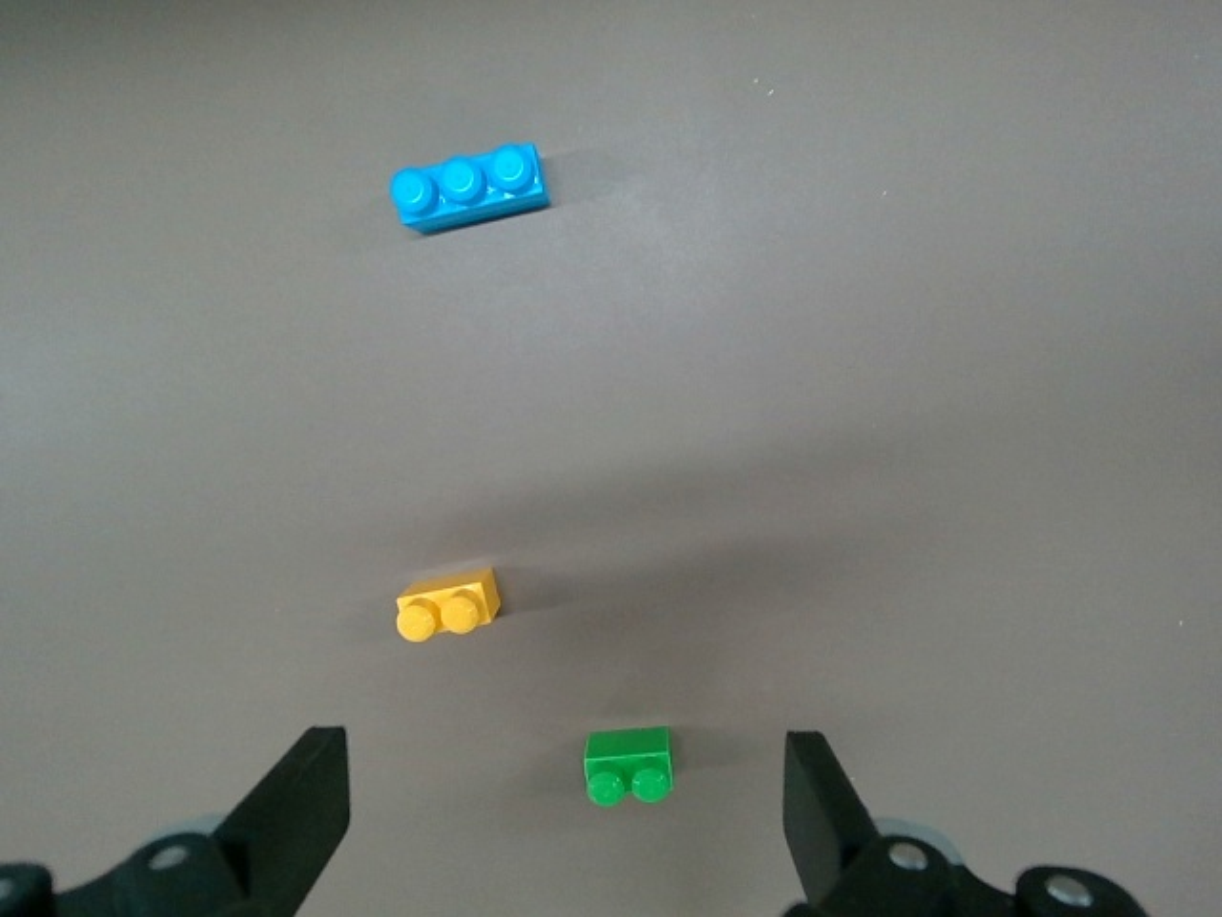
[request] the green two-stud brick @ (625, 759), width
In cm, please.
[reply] 6.2 cm
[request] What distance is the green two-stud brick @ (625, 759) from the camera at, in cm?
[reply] Depth: 53.5 cm.
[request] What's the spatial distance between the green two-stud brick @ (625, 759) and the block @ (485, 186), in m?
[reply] Estimated: 0.405 m.
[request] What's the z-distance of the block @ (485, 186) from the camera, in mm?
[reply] It's roughly 465 mm from the lens.
